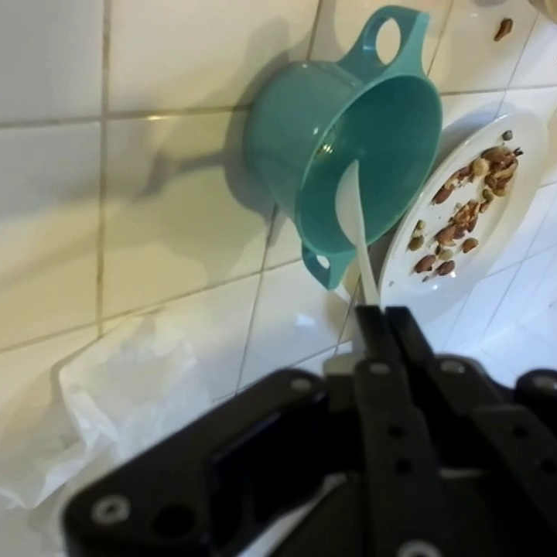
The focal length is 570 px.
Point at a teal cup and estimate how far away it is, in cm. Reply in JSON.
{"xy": [281, 146], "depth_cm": 26.0}
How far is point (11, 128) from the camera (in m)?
0.217
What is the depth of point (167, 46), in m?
0.240
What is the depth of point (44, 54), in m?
0.209
